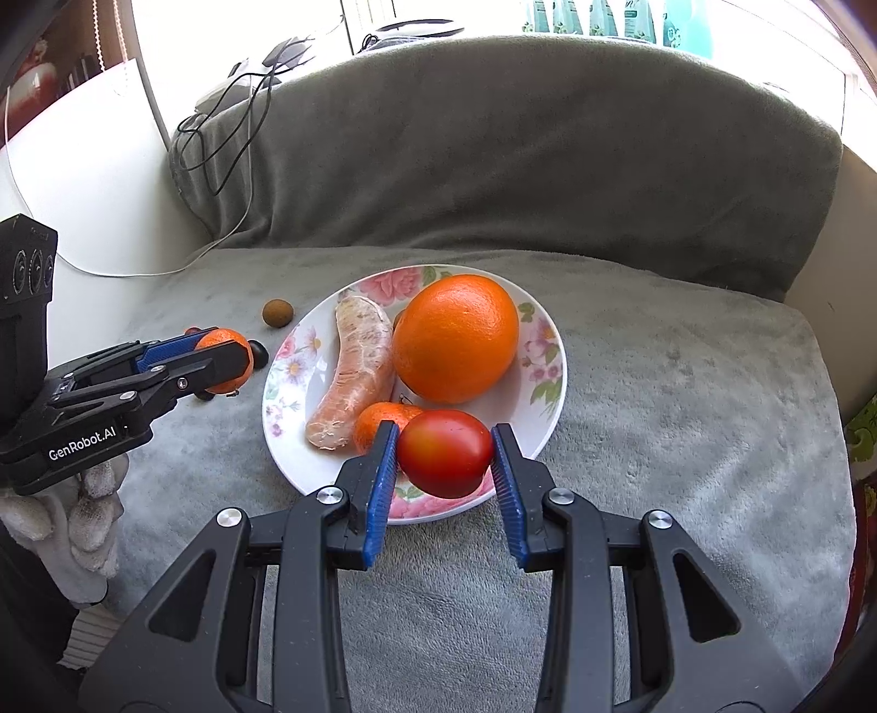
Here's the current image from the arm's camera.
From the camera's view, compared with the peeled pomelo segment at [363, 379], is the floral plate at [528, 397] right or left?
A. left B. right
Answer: B. right
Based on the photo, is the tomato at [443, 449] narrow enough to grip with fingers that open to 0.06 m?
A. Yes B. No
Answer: A. Yes
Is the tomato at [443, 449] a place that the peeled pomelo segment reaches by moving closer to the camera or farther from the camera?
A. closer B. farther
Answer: A. closer
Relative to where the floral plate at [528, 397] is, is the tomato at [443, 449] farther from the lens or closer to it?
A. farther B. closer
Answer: B. closer
